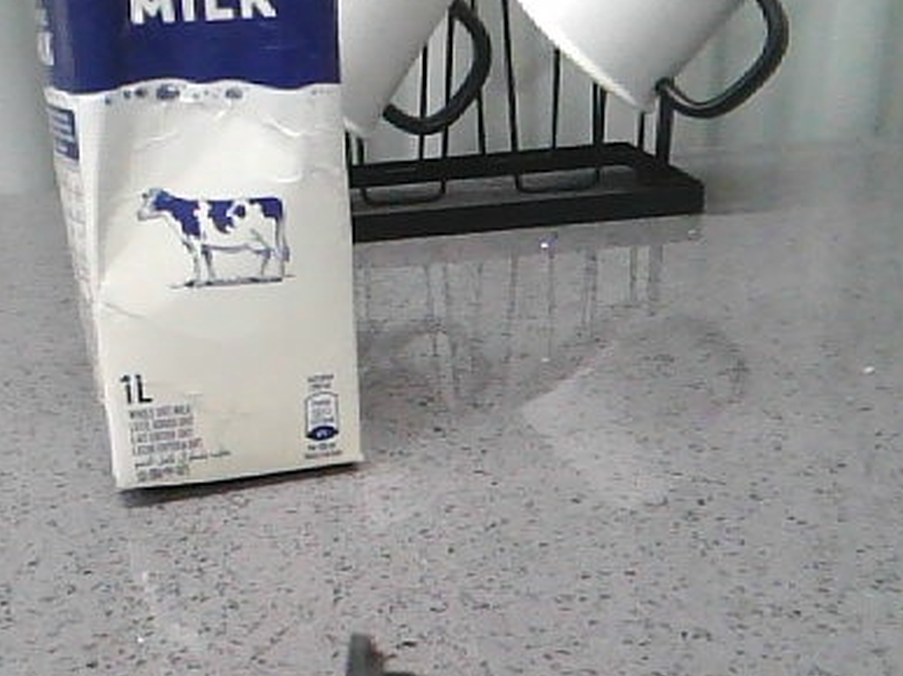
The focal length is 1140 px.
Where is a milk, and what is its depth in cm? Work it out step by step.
Pixel: (197, 129)
Edges: (68, 237), (348, 219)
Span in the image = √((348 - 68)² + (237 - 219)²) = 281 px
Actual span ≈ 7.5 cm
Depth = focal length × actual span / span in the image = 1140 × 7.5 / 281 = 30.4 cm
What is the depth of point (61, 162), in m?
0.321
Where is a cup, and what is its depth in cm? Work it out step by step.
Pixel: (631, 36)
Edges: (561, 51), (785, 51)
Span in the image = 785 - 561 = 224 px
Actual span ≈ 10.1 cm
Depth = focal length × actual span / span in the image = 1140 × 10.1 / 224 = 51.4 cm
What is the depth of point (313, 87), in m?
0.294
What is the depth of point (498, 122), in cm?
71.9
